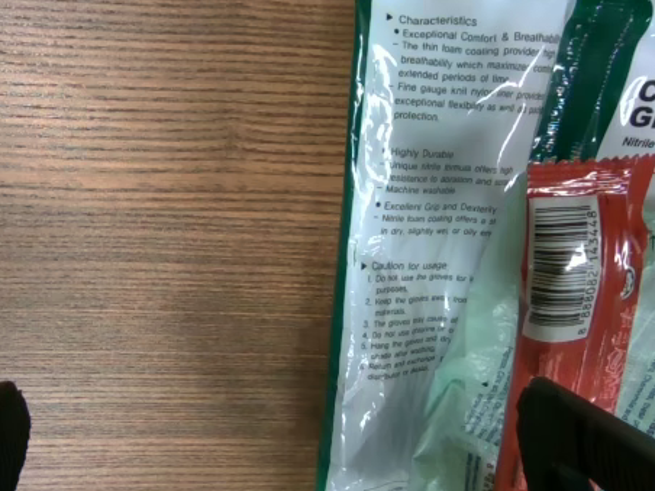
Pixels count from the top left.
Input: Checking alignment with the package near [457, 38]: does the arm go left or right?
[A] left [B] right
Output: [B]
Input: Checking alignment with the red pack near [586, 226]: does the arm go left or right?
[A] right [B] left
Output: [A]
Input: Advance the TCP 1.5in along its approach direction: would it remain short of the package near [457, 38]?
[A] No [B] Yes
Output: [B]
Input: I need the approach-axis distance from the fingertips to the red pack.
Output: 0.8in
Input: State the up/down offset of the package near [457, 38] from the gripper's pointing line in the gripper's own frame.
[A] 2.6in up [B] 2.6in down
Output: [A]
